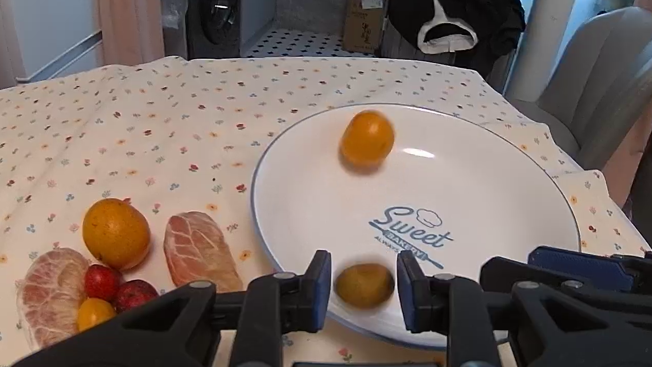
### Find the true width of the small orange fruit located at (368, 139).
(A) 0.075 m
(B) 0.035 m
B

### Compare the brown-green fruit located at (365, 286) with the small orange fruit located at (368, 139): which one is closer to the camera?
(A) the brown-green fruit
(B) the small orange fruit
A

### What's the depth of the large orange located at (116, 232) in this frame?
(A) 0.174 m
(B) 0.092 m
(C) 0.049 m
A

